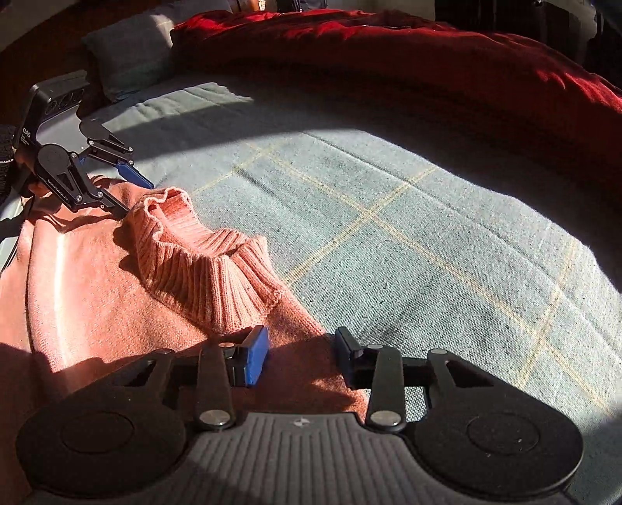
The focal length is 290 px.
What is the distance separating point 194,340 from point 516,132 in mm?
388

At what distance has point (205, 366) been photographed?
0.267 feet

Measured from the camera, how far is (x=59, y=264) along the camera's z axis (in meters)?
0.213

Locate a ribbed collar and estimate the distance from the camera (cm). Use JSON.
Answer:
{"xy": [206, 272], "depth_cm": 15.6}

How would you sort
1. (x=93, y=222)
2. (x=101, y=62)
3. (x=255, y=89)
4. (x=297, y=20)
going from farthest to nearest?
(x=101, y=62), (x=297, y=20), (x=255, y=89), (x=93, y=222)

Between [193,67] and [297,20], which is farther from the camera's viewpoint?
[193,67]

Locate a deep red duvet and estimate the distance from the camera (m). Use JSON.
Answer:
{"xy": [389, 51], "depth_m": 0.331}

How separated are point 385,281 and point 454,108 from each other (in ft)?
0.942

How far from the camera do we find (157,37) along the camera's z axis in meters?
0.766

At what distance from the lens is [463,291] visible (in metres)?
0.166

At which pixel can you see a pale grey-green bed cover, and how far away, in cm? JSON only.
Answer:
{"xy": [408, 233], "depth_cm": 20.4}

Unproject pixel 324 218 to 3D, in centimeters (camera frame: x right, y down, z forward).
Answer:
(1.9, -3.8, 22.7)

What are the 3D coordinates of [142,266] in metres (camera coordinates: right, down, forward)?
(-0.111, -0.001, 0.182)

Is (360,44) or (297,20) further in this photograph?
(297,20)

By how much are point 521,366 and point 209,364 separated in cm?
16.7

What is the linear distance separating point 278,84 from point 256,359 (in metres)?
0.567

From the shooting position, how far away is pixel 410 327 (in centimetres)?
15.7

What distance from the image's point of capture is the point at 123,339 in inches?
6.04

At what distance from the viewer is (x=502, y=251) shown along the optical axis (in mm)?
179

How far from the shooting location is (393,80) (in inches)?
13.90

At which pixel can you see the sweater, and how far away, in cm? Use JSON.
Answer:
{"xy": [117, 280], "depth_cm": 18.6}
